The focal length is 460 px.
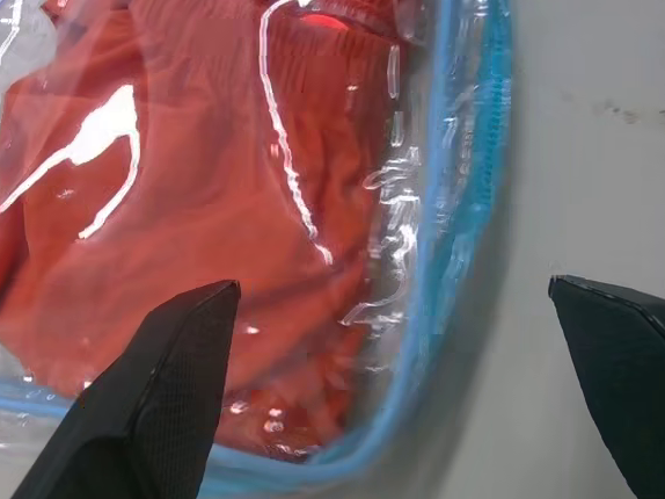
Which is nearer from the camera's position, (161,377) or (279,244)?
(161,377)

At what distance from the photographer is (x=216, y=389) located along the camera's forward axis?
0.082 m

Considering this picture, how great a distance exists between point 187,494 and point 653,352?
7.5 cm

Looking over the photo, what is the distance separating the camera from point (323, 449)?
0.394ft

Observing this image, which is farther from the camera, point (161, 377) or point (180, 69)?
point (180, 69)

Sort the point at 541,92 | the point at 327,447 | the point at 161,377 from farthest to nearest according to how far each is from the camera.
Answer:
the point at 541,92 > the point at 327,447 > the point at 161,377

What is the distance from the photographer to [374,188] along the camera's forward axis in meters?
0.145

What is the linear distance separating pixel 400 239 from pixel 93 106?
4.29 inches

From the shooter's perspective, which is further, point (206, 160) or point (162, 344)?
point (206, 160)

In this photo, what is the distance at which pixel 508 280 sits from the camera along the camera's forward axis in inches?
5.81

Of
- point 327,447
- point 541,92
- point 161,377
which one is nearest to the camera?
point 161,377

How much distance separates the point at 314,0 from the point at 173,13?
0.048 m

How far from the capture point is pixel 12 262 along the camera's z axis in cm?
14.5

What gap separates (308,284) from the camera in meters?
0.127

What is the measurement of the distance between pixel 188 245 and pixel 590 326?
10.5 centimetres

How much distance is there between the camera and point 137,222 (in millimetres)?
141

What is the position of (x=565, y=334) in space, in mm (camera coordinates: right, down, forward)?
(49, 18, 93)

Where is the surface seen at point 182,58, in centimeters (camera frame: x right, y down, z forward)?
(-4.9, -6.3, 15.2)

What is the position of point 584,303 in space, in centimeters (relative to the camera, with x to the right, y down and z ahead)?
(4.8, 1.0, 8.6)

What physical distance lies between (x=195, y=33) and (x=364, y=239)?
8.9 cm

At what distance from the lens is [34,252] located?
14.4 cm

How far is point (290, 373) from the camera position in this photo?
0.410 feet
